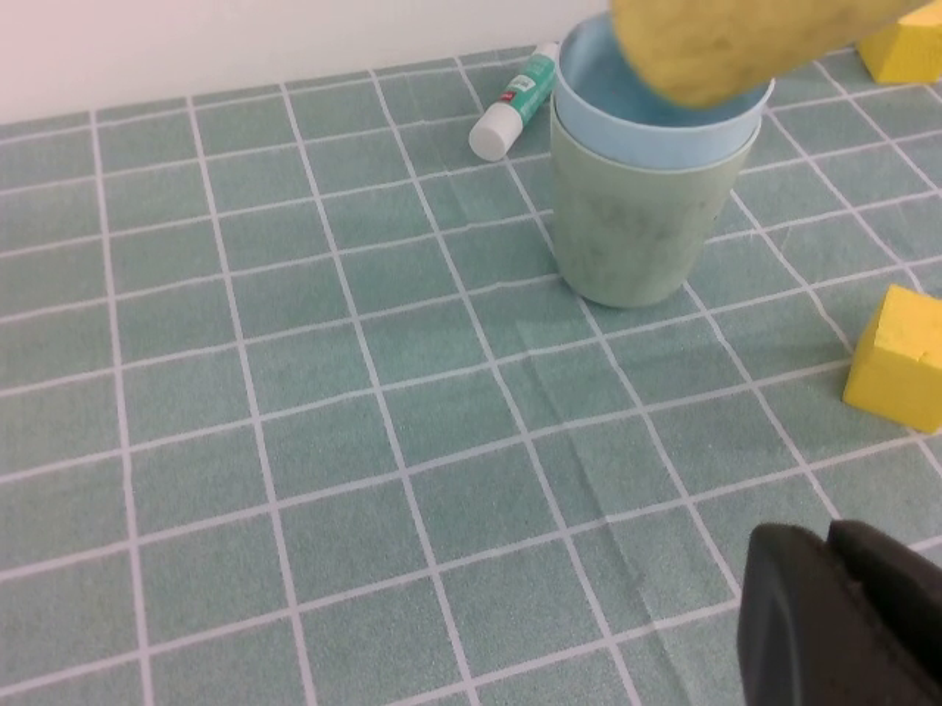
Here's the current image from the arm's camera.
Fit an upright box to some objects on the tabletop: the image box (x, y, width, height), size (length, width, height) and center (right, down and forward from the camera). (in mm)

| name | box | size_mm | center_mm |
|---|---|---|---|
| green cup | [550, 104, 209, 203] | [71, 24, 83] | [63, -44, 357] |

